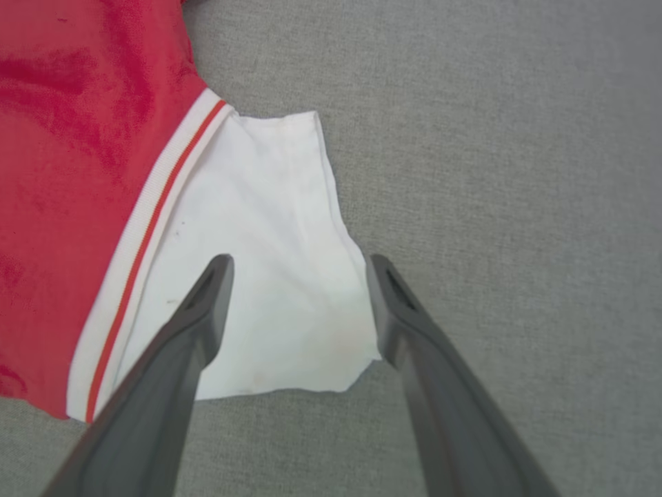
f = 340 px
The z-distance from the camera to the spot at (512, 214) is 0.185 m.
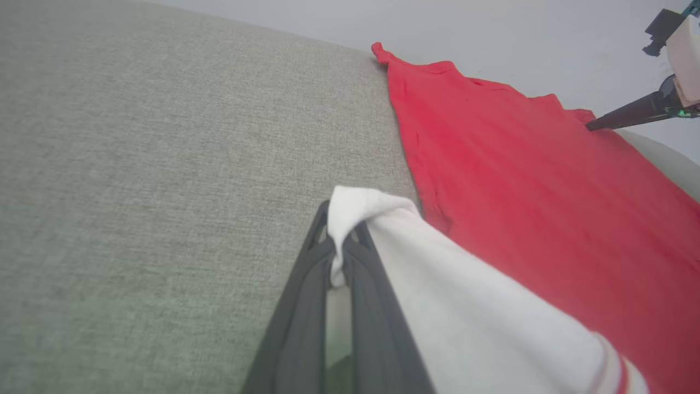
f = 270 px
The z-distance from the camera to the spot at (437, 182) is 0.175 m.
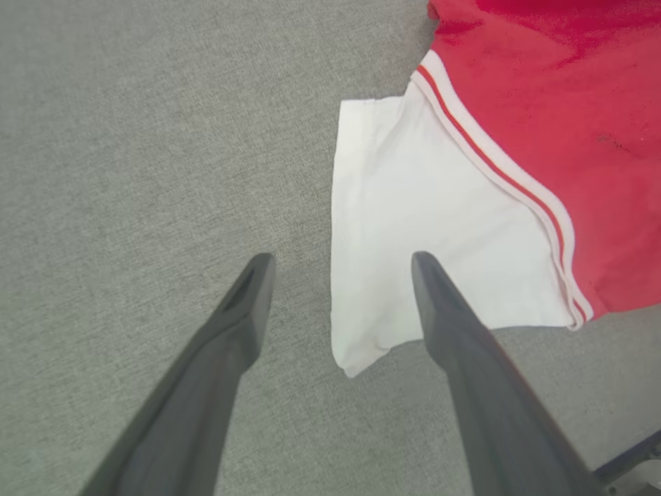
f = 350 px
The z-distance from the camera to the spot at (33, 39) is 0.224 m.
